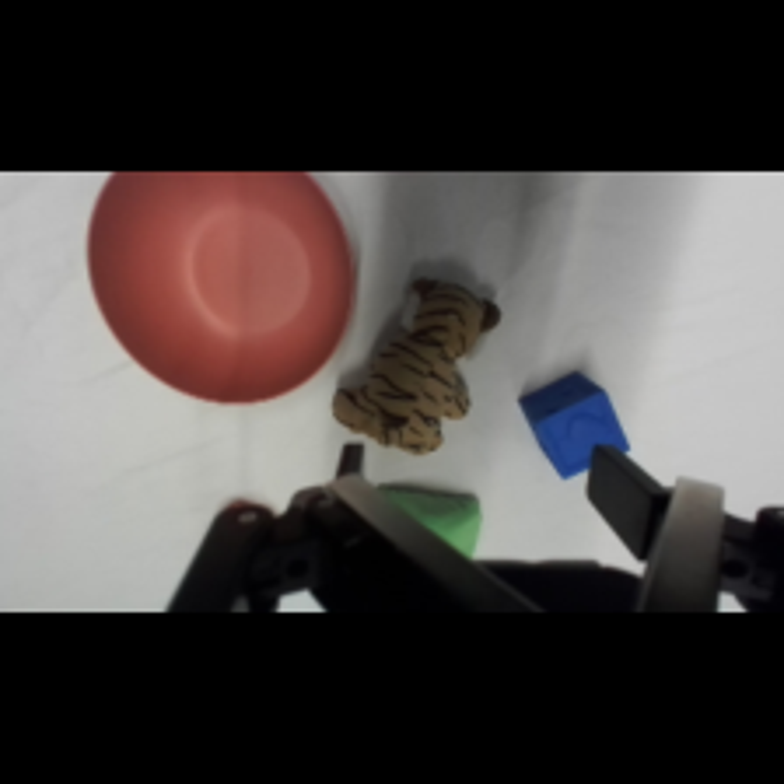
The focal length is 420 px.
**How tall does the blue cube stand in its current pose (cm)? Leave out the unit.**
5.3

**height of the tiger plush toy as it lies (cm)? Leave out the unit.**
8.8

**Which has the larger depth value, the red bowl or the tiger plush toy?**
red bowl

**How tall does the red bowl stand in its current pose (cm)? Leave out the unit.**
5.6

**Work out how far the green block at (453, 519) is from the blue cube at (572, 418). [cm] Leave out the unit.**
13.2

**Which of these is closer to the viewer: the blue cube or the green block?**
blue cube

